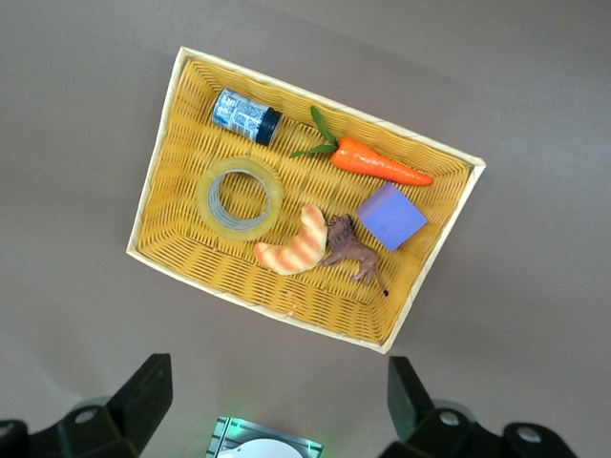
The left/right gap between the gripper fingers and the yellow basket at (158, 191) measures 185 millimeters to the left.
Distance from the claw tips to the tape at (239, 198) is estimated at 393 millimeters.
In the gripper's forward direction, the gap from the tips to the yellow basket at (158, 191) measures 337 millimeters.
Aiming the end effector at the yellow basket at (158, 191) requires, in the camera image, a move up.
